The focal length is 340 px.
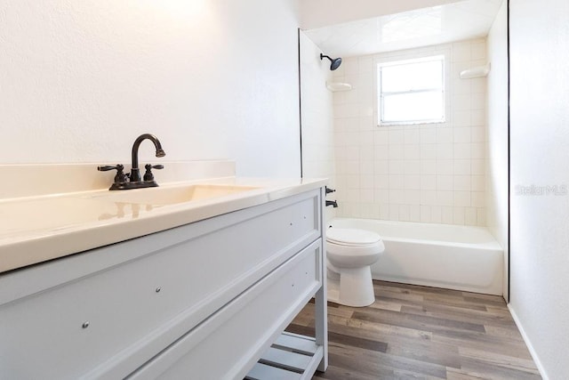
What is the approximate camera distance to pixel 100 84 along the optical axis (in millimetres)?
1116

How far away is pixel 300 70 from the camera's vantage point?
2637mm

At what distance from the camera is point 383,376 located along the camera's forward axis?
151cm

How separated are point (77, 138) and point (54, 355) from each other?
79cm

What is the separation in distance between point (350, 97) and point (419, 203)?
126cm

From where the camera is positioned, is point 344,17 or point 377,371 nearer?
point 377,371

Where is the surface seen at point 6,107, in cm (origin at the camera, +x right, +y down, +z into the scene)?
(-72, -21, 88)

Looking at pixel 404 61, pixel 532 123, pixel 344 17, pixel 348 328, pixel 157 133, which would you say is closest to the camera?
pixel 157 133

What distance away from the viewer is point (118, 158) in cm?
118

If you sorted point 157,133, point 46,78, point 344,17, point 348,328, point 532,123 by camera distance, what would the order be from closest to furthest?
point 46,78 < point 157,133 < point 532,123 < point 348,328 < point 344,17

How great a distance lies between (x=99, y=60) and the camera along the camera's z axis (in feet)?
3.65

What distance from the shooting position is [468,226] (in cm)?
310

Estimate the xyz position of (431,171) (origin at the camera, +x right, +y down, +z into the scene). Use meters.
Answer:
(1.41, -0.18, 3.26)

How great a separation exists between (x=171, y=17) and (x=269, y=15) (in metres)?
0.95

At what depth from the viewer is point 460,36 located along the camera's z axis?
115 inches

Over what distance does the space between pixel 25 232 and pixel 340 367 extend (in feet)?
4.96

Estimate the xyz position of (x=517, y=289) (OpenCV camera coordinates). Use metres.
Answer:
(1.36, 0.58, 1.98)

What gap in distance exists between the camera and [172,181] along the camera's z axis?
1355 millimetres

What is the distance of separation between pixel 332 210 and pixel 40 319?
3180 mm

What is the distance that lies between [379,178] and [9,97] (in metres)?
3.08

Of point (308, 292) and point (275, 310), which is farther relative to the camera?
point (308, 292)

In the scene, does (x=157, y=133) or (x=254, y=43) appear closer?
(x=157, y=133)

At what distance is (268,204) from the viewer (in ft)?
3.34
